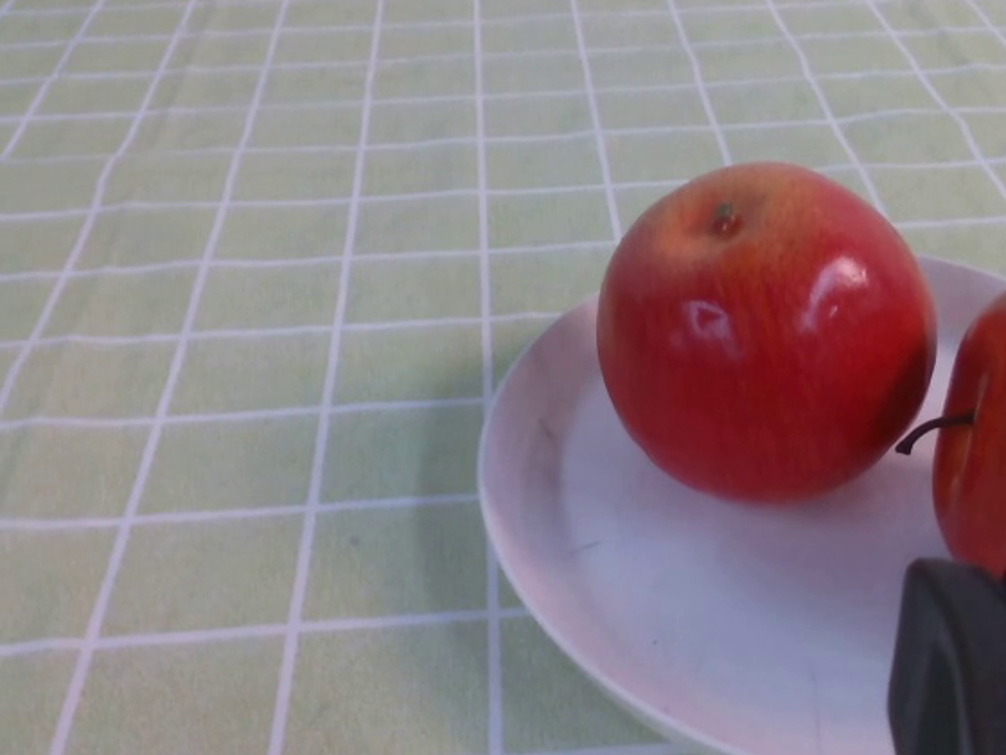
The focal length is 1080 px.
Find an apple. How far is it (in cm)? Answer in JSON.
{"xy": [767, 329], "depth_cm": 22.7}
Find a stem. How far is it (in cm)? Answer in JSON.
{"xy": [924, 428], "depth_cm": 25.1}
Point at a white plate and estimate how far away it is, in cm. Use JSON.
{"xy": [737, 622], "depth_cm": 25.5}
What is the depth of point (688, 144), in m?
0.432
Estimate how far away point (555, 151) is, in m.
0.432
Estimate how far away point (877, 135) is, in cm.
43.2
